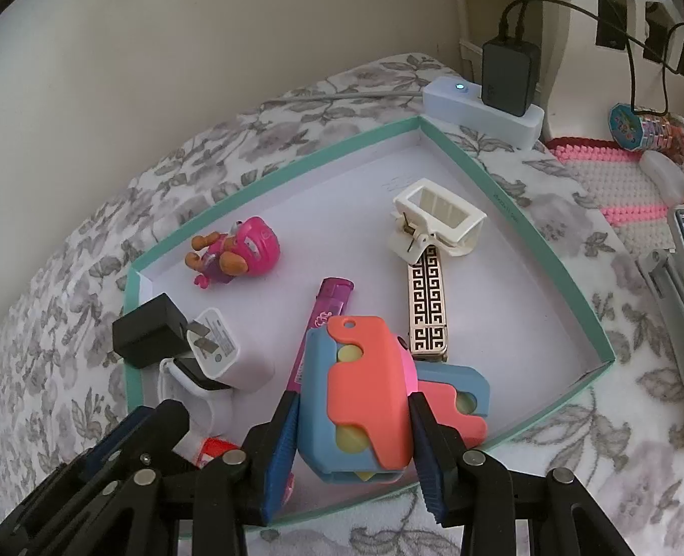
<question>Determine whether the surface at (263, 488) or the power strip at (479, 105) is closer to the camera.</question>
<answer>The surface at (263, 488).</answer>
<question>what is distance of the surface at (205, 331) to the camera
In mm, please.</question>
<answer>160mm.</answer>
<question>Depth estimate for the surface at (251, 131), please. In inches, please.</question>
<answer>13.4in.</answer>
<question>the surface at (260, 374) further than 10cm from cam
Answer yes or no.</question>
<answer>Yes.</answer>
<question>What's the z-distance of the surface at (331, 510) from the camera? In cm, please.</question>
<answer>11.8cm.</answer>
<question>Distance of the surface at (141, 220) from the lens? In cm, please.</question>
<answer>32.6cm.</answer>
